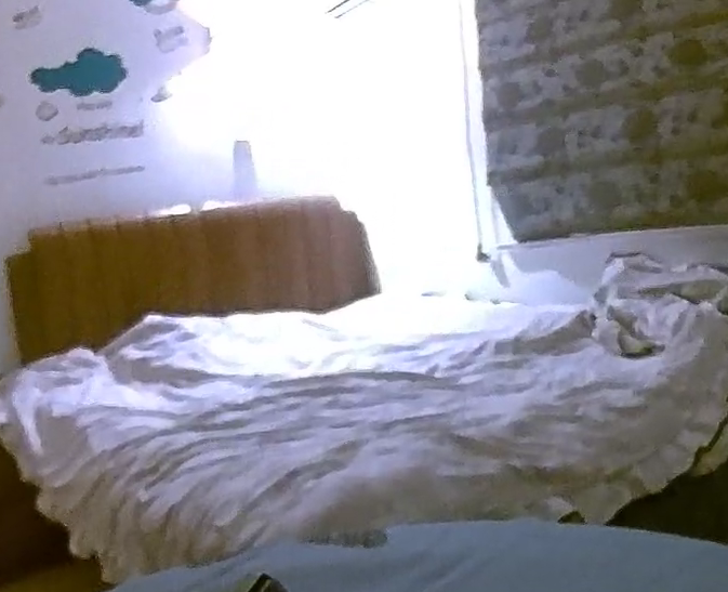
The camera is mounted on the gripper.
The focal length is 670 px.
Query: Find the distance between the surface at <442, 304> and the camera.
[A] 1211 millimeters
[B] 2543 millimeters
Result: B
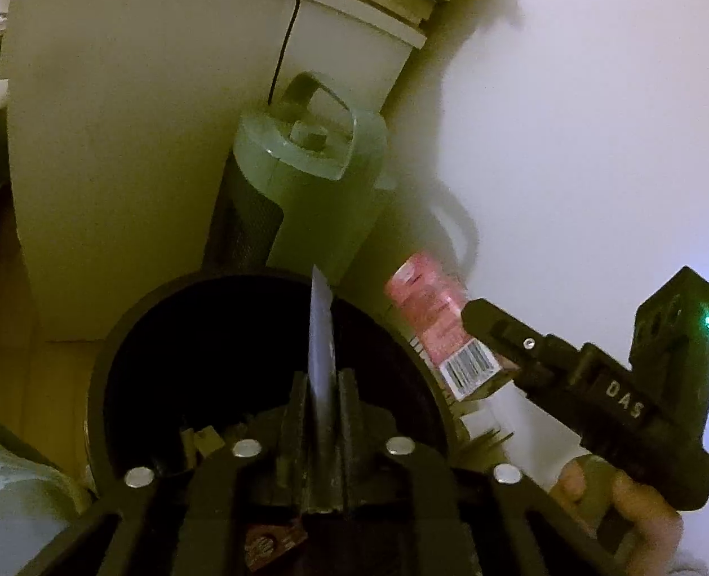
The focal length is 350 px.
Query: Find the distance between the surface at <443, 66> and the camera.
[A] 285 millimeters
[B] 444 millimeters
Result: B
